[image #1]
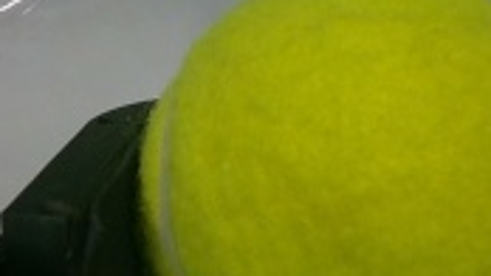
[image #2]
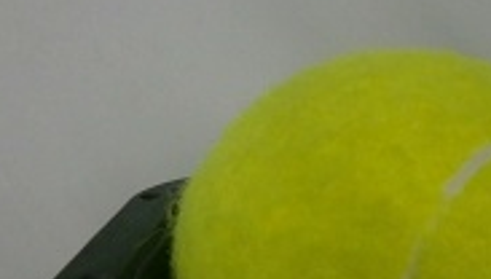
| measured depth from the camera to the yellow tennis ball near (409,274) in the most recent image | 2.2 in |
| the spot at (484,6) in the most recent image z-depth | 5.1 in |
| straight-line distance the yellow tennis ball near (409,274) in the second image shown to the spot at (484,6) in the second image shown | 3.7 in |
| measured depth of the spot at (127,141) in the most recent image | 5.3 in |
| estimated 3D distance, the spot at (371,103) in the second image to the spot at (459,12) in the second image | 3.1 in |
